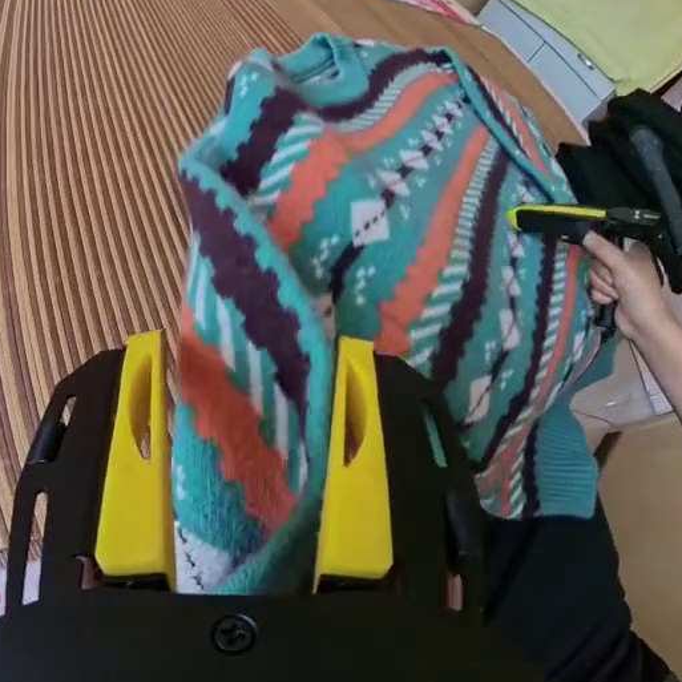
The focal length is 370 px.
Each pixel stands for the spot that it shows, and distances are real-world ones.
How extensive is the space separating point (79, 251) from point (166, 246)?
79mm

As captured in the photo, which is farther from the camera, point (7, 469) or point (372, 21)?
point (372, 21)

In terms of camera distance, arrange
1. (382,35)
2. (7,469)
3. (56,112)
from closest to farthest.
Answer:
(7,469), (56,112), (382,35)

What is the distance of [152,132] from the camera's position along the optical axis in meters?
0.345

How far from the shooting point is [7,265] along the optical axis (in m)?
0.222

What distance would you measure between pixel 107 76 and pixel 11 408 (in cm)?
42.8

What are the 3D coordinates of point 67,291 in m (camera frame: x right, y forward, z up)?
(-0.215, 0.244, 0.041)

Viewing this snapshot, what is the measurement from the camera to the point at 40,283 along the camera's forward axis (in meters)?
0.234

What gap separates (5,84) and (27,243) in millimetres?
272

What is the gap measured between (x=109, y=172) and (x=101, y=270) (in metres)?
0.118

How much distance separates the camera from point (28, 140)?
0.265 metres

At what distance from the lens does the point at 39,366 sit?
21.4cm

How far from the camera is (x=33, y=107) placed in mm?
279

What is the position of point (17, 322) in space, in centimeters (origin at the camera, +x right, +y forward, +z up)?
(-24.3, 21.5, 1.5)

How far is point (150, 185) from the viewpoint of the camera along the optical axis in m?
0.319

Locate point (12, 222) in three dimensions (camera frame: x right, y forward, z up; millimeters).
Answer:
(-281, 234, 108)

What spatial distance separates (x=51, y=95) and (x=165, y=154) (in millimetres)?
180

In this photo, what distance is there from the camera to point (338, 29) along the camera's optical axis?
68.0 centimetres

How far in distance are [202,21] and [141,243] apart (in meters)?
0.516

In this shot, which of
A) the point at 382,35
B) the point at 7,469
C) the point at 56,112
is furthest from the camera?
the point at 382,35

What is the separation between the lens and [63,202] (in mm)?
267
